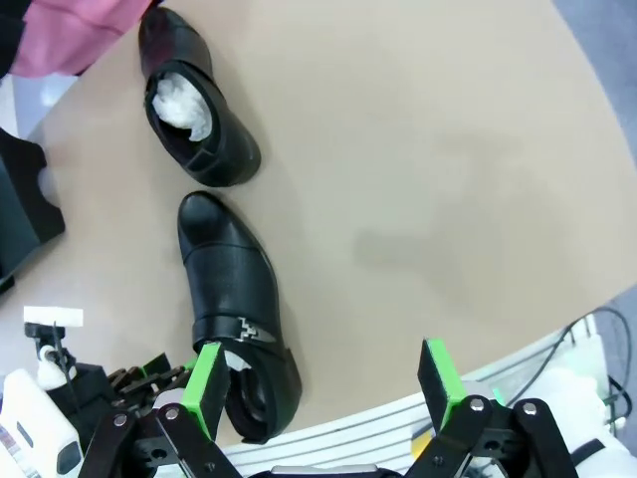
spatial distance the surface at (27, 230) to the surface at (253, 388) (centimeters): 39.7
estimated depth of the surface at (460, 294) (centimeters): 35.6
range delta the surface at (215, 44) minus the surface at (628, 215) (centimeters): 7.8
larger camera distance the surface at (27, 230) or the surface at (438, 444): surface at (27, 230)
